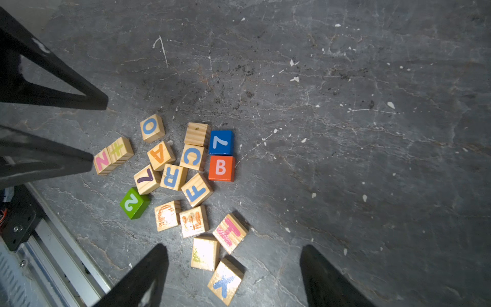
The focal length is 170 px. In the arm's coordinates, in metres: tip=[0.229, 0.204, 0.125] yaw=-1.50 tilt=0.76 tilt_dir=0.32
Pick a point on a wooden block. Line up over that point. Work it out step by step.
Wooden block: at (231, 232)
Going straight down, the gripper lands at: (259, 226)
Offset right in the picture ≈ -0.031 m
Offset up in the picture ≈ -0.006 m
Picture right, in the arm's axes = (cos(yaw), sin(yaw)) = (cos(-1.50), sin(-1.50)) = (0.071, -0.997)
Picture up, in the arm's axes = (-sin(yaw), cos(yaw)) = (0.997, 0.071)
Move = offset right * picture right + offset up * picture up = -0.031 * (0.071, -0.997) + (-0.006) * (0.997, 0.071) = (-0.008, 0.030) m
Goal = tip + move = (0.229, 0.204) + (-0.008, 0.030) = (0.221, 0.234) m
Length of the move = sqrt((-0.008)^2 + 0.030^2) = 0.031 m
Lined up already (within 0.02 m)? 0.031 >= 0.02, so no
